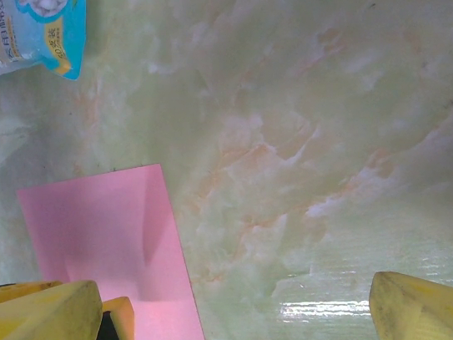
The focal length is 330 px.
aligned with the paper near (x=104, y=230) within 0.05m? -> no
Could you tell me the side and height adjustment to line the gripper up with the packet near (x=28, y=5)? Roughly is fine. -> It needs 0.12m left and 0.08m up.
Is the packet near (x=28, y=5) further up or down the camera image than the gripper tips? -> In the camera image, the packet near (x=28, y=5) appears further up.
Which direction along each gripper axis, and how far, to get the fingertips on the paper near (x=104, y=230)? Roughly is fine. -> Move 0.09m left, 0.07m down and 0.12m forward.
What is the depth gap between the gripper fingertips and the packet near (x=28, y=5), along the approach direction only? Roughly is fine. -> The packet near (x=28, y=5): 0.14m.
